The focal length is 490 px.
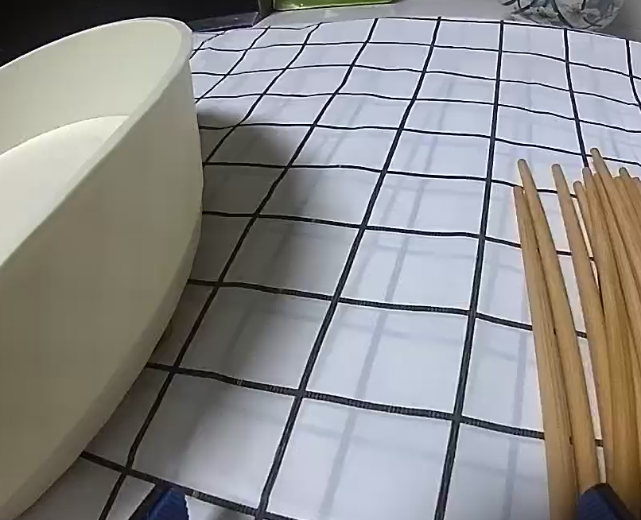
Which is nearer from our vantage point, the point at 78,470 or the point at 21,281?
the point at 21,281

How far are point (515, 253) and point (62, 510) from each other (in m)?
0.18

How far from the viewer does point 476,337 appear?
14.8cm

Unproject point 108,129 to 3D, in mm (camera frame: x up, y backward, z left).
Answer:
(78, -255, 121)

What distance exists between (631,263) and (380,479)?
12.4 centimetres

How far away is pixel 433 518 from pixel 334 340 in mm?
66

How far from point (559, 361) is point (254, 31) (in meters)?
0.36

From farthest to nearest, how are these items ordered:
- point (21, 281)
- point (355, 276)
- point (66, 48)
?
point (66, 48) > point (355, 276) > point (21, 281)

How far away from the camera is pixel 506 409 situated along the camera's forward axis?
0.421 ft

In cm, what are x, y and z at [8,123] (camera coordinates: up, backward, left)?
(10.1, -27.1, 21.0)

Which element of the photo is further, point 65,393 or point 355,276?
point 355,276

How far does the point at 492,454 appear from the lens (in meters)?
0.12

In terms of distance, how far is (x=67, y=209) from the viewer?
0.10 metres

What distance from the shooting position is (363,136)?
0.24 m

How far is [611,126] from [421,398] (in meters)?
0.21

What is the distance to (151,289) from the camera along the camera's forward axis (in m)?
0.14

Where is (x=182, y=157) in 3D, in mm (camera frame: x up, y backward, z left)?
(34, -153, 45)

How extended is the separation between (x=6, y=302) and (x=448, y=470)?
0.12m

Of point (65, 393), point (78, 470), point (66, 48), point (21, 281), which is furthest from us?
point (66, 48)

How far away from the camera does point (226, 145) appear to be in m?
0.26

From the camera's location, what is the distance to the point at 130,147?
0.12 metres

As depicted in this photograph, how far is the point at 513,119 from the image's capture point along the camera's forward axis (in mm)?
243
